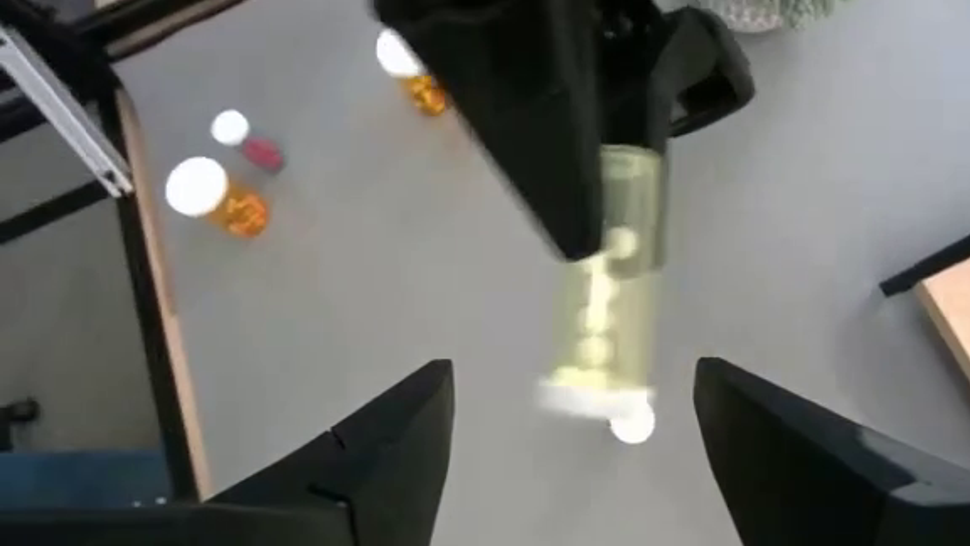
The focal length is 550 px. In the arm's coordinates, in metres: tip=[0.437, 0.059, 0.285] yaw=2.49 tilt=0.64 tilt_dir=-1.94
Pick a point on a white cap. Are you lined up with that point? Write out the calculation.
White cap: at (593, 400)
Spot straight below the gripper: (593, 391)
Error right in the picture ~ -0.001 m
Error up in the picture ~ -0.002 m
Picture right, in the arm's axes = (cos(yaw), sin(yaw)) = (cos(2.49), sin(2.49)) = (-0.795, 0.606)
Picture up, in the arm's axes = (-sin(yaw), cos(yaw)) = (-0.606, -0.795)
Move = error right * picture right + error up * picture up = -0.001 * (-0.795, 0.606) + (-0.002) * (-0.606, -0.795) = (0.002, 0.001) m
Target = tip + move = (0.437, 0.059) + (0.002, 0.001) = (0.439, 0.060) m
Distance to move = sqrt(0.002**2 + 0.001**2) = 0.002 m
Lined up (within 0.02 m)? 0.002 < 0.02, so yes
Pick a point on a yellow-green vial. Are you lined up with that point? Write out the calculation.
Yellow-green vial: at (618, 267)
Spot straight below the gripper: (593, 391)
Error right in the picture ~ 0.006 m
Error up in the picture ~ 0.027 m
Picture right, in the arm's axes = (cos(yaw), sin(yaw)) = (cos(2.49), sin(2.49)) = (-0.795, 0.606)
Picture up, in the arm's axes = (-sin(yaw), cos(yaw)) = (-0.606, -0.795)
Move = error right * picture right + error up * picture up = 0.006 * (-0.795, 0.606) + 0.027 * (-0.606, -0.795) = (-0.021, -0.018) m
Target = tip + move = (0.437, 0.059) + (-0.021, -0.018) = (0.416, 0.041) m
Distance to move = sqrt((-0.021)**2 + (-0.018)**2) = 0.028 m
Lined up (within 0.02 m)? 0.028 >= 0.02, so no
